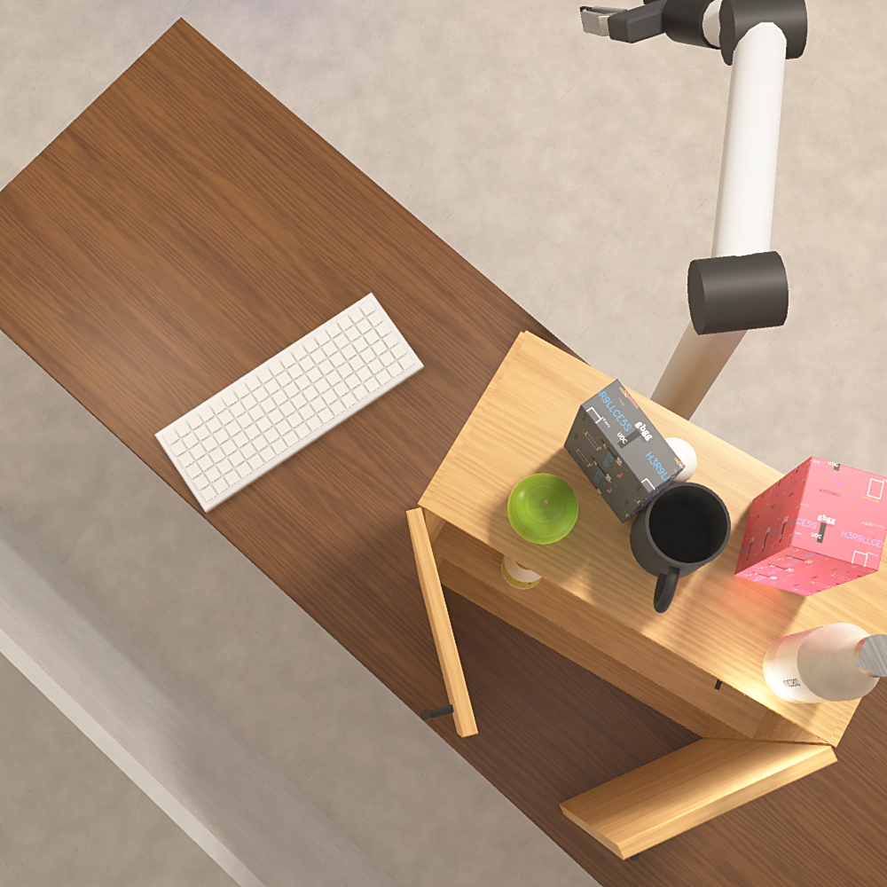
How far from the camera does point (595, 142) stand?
2.83 metres

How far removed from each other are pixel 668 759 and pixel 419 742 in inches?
39.43

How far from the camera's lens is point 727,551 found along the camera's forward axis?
3.860ft

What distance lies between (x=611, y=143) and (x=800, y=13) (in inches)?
60.02

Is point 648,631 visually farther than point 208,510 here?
No

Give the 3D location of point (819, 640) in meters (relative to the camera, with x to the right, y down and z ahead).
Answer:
(0.290, 0.152, 1.012)

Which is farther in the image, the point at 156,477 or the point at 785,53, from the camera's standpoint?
the point at 156,477

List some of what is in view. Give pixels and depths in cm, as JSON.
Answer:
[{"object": "box", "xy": [815, 529], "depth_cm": 98.2}, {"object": "mug", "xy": [678, 535], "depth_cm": 117.5}]

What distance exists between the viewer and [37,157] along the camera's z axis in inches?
74.53

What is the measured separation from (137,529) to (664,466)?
5.966 ft

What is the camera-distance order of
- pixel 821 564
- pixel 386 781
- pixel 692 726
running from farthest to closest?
pixel 386 781
pixel 692 726
pixel 821 564

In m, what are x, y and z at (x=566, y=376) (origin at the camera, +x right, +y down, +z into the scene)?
(0.113, -0.062, 1.211)

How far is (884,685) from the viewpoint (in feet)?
5.69

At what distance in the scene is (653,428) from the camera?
1.04 m

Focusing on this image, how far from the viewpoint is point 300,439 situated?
1.79 meters

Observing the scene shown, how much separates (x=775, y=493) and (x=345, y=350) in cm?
85.0

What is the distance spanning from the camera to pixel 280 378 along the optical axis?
1805 mm

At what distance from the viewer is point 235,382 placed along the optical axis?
1.81 meters
